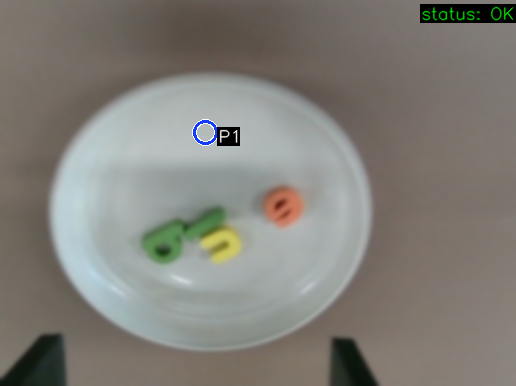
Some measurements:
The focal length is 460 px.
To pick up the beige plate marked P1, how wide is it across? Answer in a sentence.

I'd say 199 mm.

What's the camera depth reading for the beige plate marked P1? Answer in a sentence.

It's about 282 mm away.

